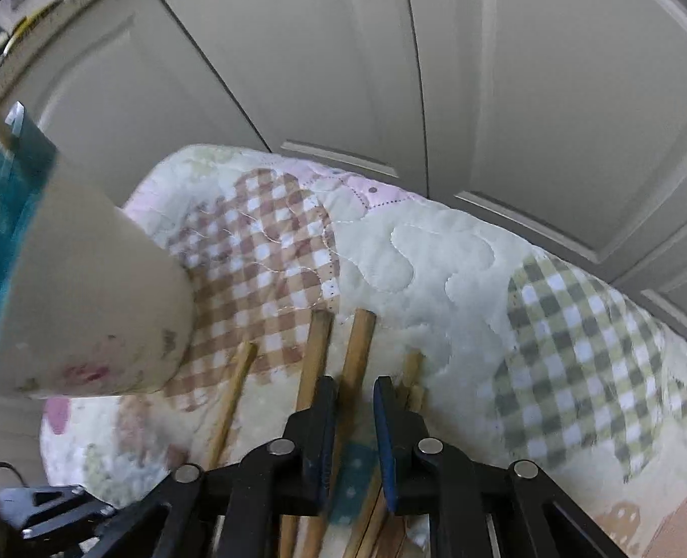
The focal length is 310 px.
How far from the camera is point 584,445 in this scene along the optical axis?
8.8cm

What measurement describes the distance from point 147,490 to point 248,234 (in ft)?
0.56

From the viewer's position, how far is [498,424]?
0.341 feet

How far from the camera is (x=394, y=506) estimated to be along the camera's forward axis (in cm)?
6.1

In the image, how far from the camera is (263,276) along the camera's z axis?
155 mm

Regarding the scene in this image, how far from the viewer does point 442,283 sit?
130mm

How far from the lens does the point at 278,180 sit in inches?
6.84

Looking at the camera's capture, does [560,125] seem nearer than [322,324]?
No

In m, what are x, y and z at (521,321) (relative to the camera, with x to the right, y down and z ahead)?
(0.075, 0.017, 0.115)

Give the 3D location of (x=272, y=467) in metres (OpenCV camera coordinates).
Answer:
(-0.018, 0.046, 0.065)

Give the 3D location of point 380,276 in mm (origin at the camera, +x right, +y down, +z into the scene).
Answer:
(17, -1, 139)

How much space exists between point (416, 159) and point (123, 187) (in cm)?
57.2

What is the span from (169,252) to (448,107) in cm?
40.6

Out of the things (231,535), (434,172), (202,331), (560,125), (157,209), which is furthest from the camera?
(434,172)

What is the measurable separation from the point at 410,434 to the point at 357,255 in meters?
0.09

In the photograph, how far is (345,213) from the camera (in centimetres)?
15.4

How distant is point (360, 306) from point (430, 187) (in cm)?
53.9

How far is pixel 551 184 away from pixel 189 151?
1.581 ft

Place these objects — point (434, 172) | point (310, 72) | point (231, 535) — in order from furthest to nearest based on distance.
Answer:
point (434, 172) → point (310, 72) → point (231, 535)

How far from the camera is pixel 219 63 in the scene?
0.49 metres

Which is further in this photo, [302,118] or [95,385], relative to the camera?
[302,118]

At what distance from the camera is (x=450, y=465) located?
6.5 centimetres

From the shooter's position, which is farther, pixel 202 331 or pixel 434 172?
pixel 434 172
